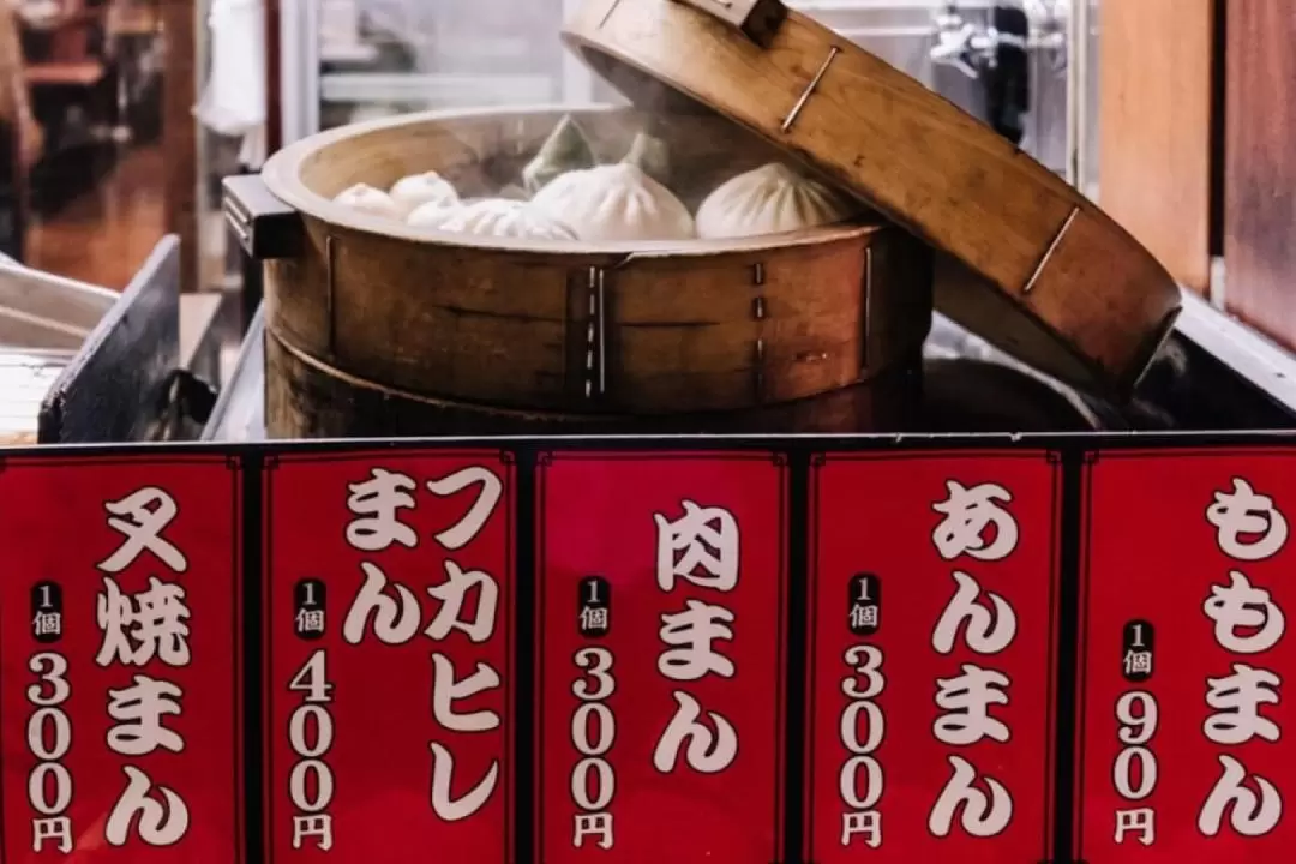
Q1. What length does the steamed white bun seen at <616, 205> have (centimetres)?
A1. 10

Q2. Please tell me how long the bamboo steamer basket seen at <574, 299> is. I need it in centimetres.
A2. 41

